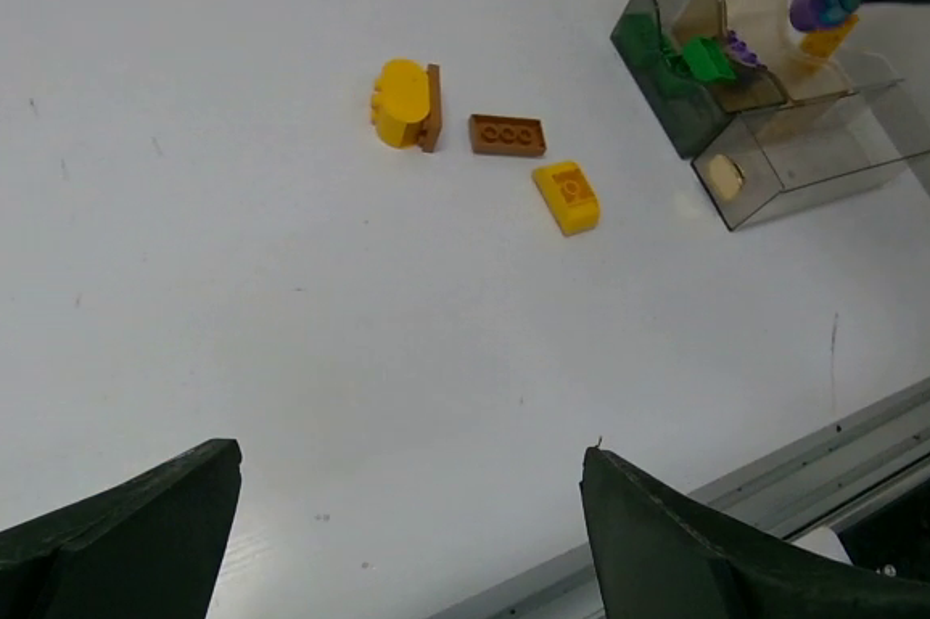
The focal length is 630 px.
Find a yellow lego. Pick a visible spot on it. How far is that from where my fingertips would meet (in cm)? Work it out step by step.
Where the fingertips would meet: at (407, 457), depth ~ 14.9 cm
Yellow lego: at (567, 192), depth ~ 50.9 cm
Forward = object depth - fingertip depth = 50.9 - 14.9 = 36.0 cm
Right of the fingertips ~ 11.5 cm
Down from the fingertips ~ -17.4 cm
Straight-line distance = sqrt(forward**2 + right**2 + down**2) = sqrt(36.0**2 + 11.5**2 + (-17.4)**2) = 41.6 cm
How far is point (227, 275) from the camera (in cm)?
43.7
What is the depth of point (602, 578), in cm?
13.0
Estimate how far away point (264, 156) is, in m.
0.48
